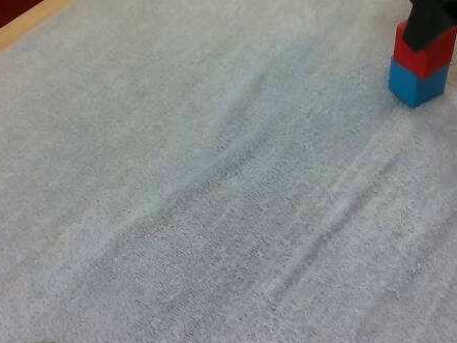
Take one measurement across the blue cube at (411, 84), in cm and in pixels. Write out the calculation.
Physical size ≈ 5.0 cm
Edges: (389, 82), (443, 88)
Size in pixels = sqrt((443 - 389)^2 + (88 - 82)^2) = 54 px
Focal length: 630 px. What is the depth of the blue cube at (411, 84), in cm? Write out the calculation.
Distance = focal length * physical size / size in pixels = 630 * 5.0 / 54 = 58.3 cm
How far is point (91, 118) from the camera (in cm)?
59.0
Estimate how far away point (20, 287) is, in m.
0.48
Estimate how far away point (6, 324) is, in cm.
46.5
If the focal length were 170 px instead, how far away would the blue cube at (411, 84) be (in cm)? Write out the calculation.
Distance = focal length * physical size / size in pixels = 170 * 5.0 / 54 = 15.7 cm
